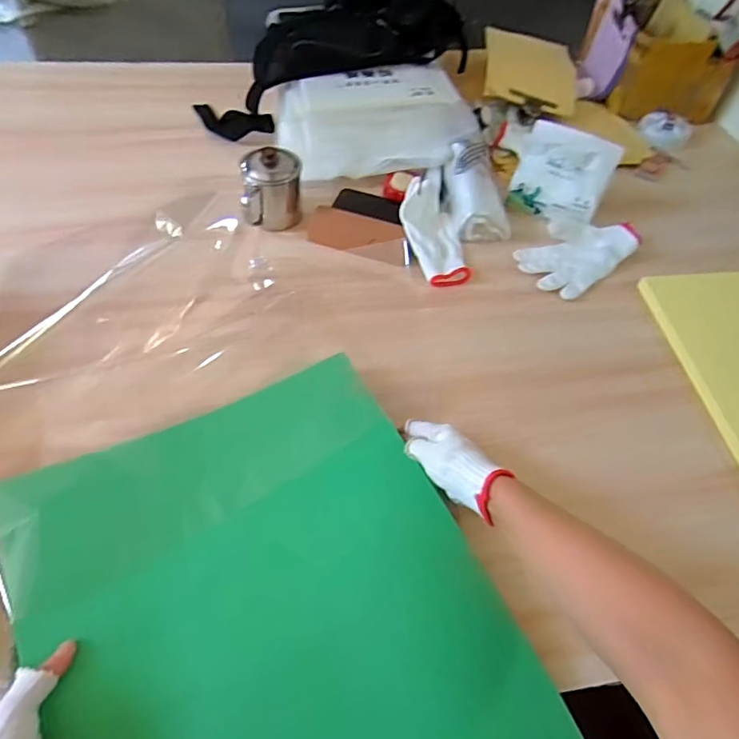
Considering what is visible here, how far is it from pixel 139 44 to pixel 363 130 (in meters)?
1.24

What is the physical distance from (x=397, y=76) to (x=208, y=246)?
1.732 feet

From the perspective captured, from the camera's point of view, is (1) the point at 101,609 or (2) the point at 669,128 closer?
(1) the point at 101,609

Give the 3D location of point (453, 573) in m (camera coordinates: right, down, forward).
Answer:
(0.083, 0.201, 0.511)

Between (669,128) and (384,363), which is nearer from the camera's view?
(384,363)

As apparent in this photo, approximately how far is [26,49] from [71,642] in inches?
67.97

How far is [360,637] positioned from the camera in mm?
500

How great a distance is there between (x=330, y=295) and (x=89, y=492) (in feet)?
1.55

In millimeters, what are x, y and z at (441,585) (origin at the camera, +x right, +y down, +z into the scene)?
(70, 212, 510)

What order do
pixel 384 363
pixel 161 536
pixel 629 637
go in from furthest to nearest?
pixel 384 363
pixel 161 536
pixel 629 637

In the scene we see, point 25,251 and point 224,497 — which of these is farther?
point 25,251

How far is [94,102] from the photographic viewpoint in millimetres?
1098

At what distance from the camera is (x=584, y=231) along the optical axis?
95.1 centimetres

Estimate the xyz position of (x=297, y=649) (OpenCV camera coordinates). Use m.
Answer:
(-0.068, 0.266, 0.495)

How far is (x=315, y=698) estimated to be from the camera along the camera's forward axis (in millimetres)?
477

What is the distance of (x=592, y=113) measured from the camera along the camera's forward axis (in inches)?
51.38

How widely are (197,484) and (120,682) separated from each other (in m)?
0.18

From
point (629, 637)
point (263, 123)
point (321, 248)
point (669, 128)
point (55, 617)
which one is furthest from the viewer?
point (669, 128)

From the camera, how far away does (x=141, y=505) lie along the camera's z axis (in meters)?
0.52

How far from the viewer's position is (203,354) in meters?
0.68

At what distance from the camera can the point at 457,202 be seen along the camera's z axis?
2.961ft

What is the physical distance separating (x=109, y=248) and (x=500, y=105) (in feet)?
2.83

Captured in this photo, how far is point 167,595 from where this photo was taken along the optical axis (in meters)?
0.49
